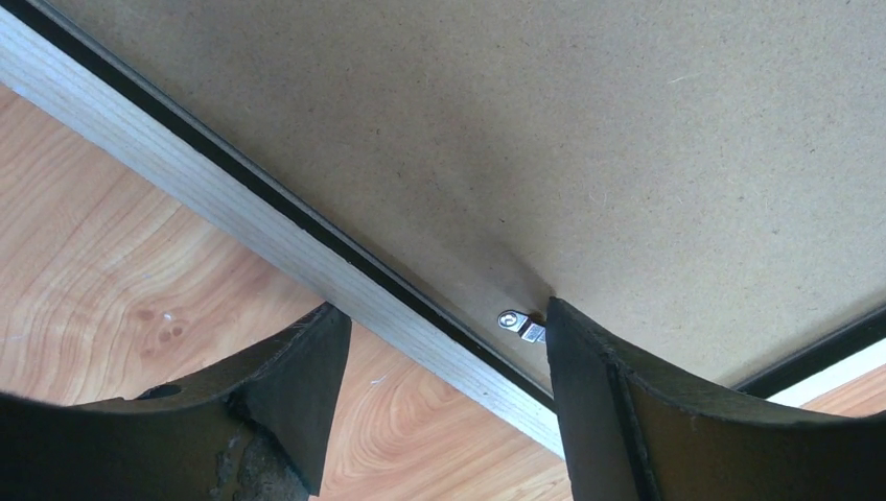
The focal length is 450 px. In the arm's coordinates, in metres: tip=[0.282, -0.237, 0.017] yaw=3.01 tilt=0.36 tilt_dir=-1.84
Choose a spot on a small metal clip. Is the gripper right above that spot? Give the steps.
Small metal clip: at (515, 320)
Where the gripper would land: (446, 307)
Offset right in the image ≈ 0.023 m
Offset up in the image ≈ -0.006 m
Image right, in the arm's axes = (cos(yaw), sin(yaw)) = (cos(3.01), sin(3.01)) = (-0.991, 0.131)
Image up, in the arm's axes = (-sin(yaw), cos(yaw)) = (-0.131, -0.991)
Move = offset right × image right + offset up × image up = 0.023 × (-0.991, 0.131) + (-0.006) × (-0.131, -0.991) = (-0.022, 0.009) m
New position = tip + move = (0.282, -0.237) + (-0.022, 0.009) = (0.260, -0.228) m
Length of the move = √((-0.022)² + 0.009²) = 0.024 m
Lined up (within 0.02 m)? 0.024 ≥ 0.02, so no
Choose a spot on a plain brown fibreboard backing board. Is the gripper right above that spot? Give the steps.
Plain brown fibreboard backing board: at (613, 153)
Where the gripper would land: (446, 307)
Offset right in the image ≈ 0.045 m
Offset up in the image ≈ 0.052 m
Image right, in the arm's axes = (cos(yaw), sin(yaw)) = (cos(3.01), sin(3.01)) = (-0.991, 0.131)
Image up, in the arm's axes = (-sin(yaw), cos(yaw)) = (-0.131, -0.991)
Move = offset right × image right + offset up × image up = 0.045 × (-0.991, 0.131) + 0.052 × (-0.131, -0.991) = (-0.051, -0.046) m
New position = tip + move = (0.282, -0.237) + (-0.051, -0.046) = (0.231, -0.283) m
Length of the move = √((-0.051)² + (-0.046)²) = 0.069 m
Lined up (within 0.02 m)? 0.069 ≥ 0.02, so no
